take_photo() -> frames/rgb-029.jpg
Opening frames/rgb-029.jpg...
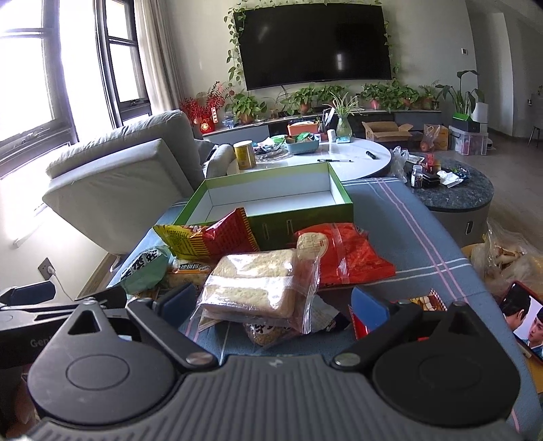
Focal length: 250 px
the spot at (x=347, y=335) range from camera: 0.238 m.
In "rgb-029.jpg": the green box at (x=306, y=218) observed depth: 0.351 m.
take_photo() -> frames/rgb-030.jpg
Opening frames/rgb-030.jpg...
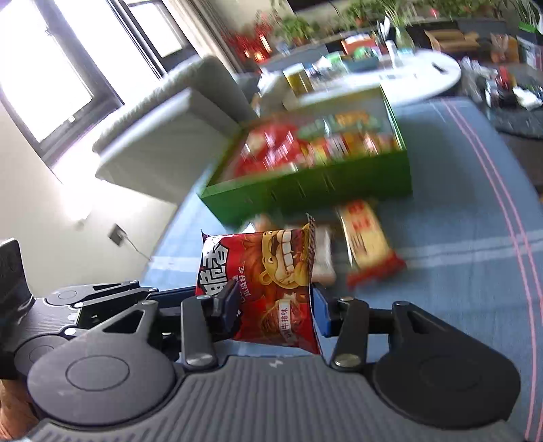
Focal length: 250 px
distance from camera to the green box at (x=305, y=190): 0.291 m.
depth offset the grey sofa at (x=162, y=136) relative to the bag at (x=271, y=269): 0.469 m.
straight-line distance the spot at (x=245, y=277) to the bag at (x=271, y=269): 0.016 m.
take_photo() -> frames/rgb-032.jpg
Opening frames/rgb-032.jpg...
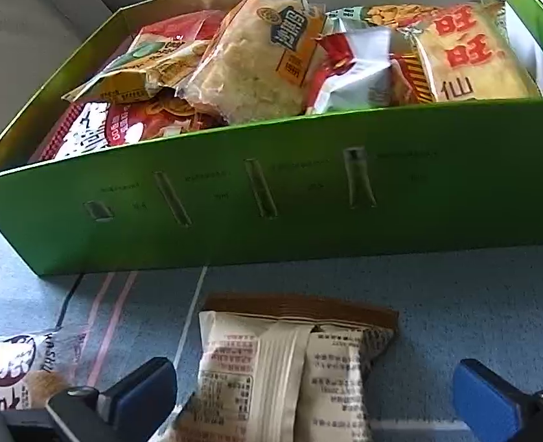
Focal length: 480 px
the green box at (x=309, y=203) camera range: 0.177 m.
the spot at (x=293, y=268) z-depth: 0.200 m.
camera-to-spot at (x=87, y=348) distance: 0.200 m.
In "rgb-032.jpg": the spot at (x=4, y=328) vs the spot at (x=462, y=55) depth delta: 0.048 m.
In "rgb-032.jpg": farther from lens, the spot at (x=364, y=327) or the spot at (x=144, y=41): The spot at (x=144, y=41).
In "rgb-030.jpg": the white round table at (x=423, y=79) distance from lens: 0.627 m.
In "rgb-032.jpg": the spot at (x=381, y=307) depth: 0.175 m.
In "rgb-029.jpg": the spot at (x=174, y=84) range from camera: 2.150 m.
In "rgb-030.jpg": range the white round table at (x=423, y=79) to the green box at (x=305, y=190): 0.730 m.
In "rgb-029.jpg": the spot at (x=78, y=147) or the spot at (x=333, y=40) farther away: The spot at (x=333, y=40).
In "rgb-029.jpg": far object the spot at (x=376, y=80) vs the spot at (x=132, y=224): The spot at (x=376, y=80).
